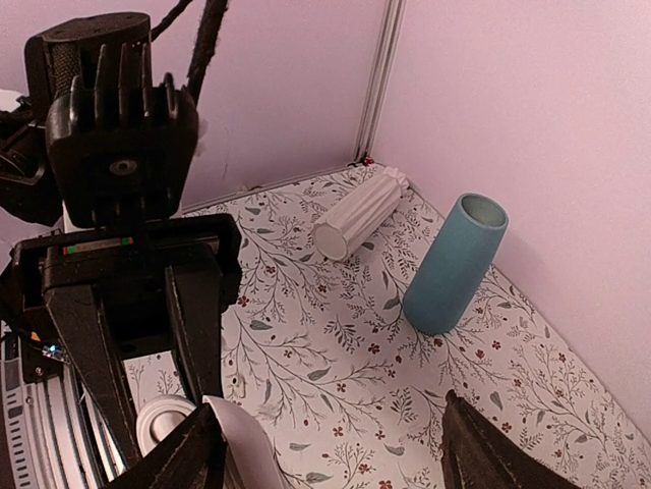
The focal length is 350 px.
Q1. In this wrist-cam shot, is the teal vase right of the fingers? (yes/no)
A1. Yes

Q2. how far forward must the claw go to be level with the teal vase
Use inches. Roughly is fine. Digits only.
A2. 12

